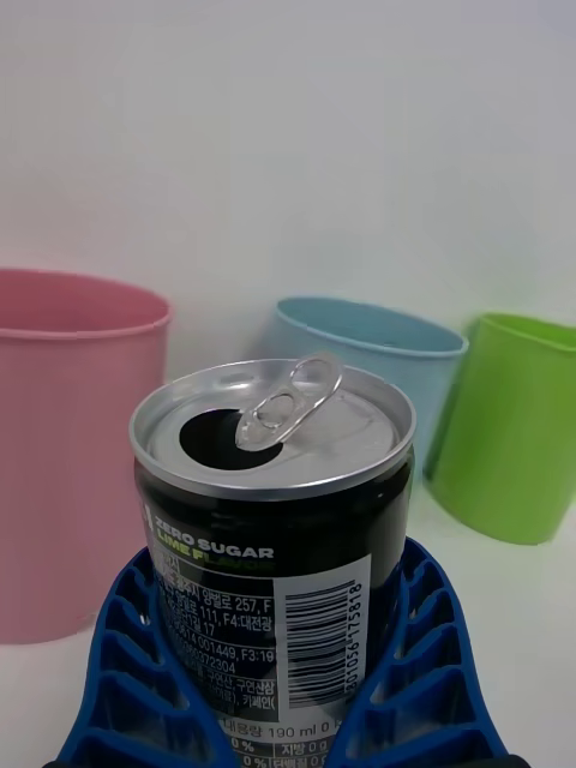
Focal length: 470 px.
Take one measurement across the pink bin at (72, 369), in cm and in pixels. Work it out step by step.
True size ≈ 26.1 cm
Edges: (85, 276), (85, 624)
Size in pixels = 624 - 276 = 348 px
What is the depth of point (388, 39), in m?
0.402
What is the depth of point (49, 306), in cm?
37.4
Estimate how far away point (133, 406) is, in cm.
29.5
